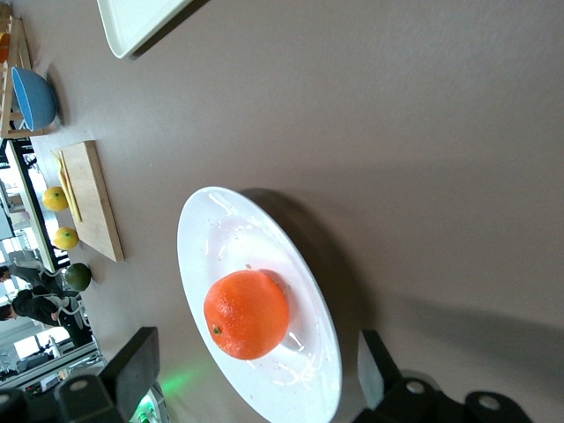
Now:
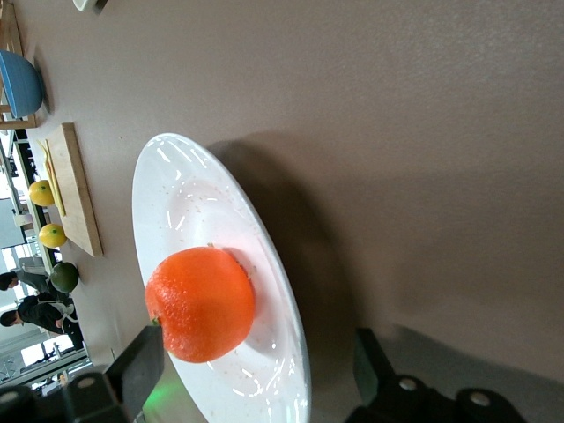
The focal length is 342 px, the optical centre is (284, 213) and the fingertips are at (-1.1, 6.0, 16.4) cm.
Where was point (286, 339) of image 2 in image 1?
[316, 338]
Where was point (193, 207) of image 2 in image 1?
[232, 235]
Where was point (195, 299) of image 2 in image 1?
[249, 313]
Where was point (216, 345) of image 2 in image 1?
[263, 346]
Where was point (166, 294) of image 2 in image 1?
[227, 311]
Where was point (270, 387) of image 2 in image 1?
[304, 375]
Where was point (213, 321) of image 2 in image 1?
[262, 328]
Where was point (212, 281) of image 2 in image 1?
[260, 299]
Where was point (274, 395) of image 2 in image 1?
[308, 381]
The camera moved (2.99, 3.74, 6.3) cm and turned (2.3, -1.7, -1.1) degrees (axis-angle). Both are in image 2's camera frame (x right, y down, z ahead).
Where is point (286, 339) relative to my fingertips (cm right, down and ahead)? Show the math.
Same point in image 1: (316, 338)
Lens distortion: small
Without the rotation = (316, 338) rotated by (-2.3, 1.7, 1.1) degrees = (324, 355)
Shift in x = 324 - 286 = 38 px
Pixels from centre = 324 - 284 = 40 px
Depth = (focal length * move right - pixels from centre * move ahead) / shift = (342 * 2.99 - 40 * 6.3) / 38 = (1022.58 - 252) / 38 = 770.58 / 38 = 20.3 cm
Right of the camera = (x - centre x) * depth / focal length = (286 - 284) * 20.3 / 342 = 0.1 cm
Down from the camera = (y - centre y) * depth / focal length = (339 - 213) * 20.3 / 342 = 7.5 cm
From the fingertips = (right, down, depth) - fingertips = (0.1, 7.5, 20.3) - (-1.1, 6.0, 16.4) = (1.2, 1.5, 3.9) cm
Between the fingers? no
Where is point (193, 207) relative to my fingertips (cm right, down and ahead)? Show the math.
Same point in image 1: (232, 235)
Lens distortion: small
Without the rotation = (232, 235) rotated by (-2.3, 1.7, 1.1) degrees = (242, 248)
Shift in x = 242 - 193 = 49 px
Pixels from centre = 242 - 284 = -42 px
Depth = (focal length * move right - pixels from centre * move ahead) / shift = (342 * 2.99 - (-42) * 6.3) / 49 = (1022.58 - (-264.6)) / 49 = 1287.18 / 49 = 26.3 cm
Right of the camera = (x - centre x) * depth / focal length = (193 - 284) * 26.3 / 342 = -7.0 cm
Down from the camera = (y - centre y) * depth / focal length = (207 - 213) * 26.3 / 342 = -0.5 cm
From the fingertips = (right, down, depth) - fingertips = (-7.0, -0.5, 26.3) - (-1.1, 6.0, 16.4) = (-5.9, -6.5, 9.9) cm
Between the fingers? no
